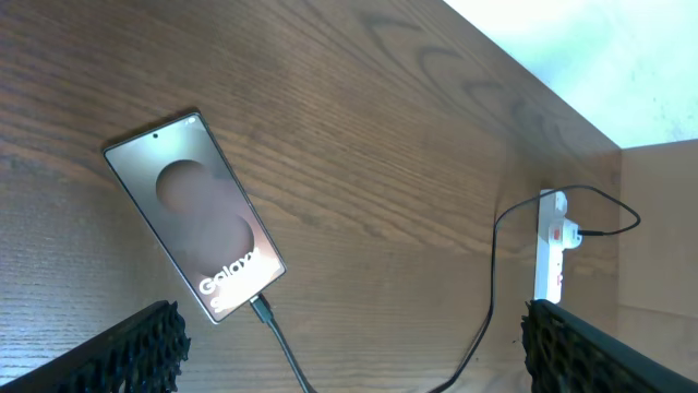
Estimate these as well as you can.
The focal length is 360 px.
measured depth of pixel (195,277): 28.7 centimeters
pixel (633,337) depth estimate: 85.8 centimeters
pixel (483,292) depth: 54.6 centimeters
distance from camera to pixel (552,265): 63.1 centimeters
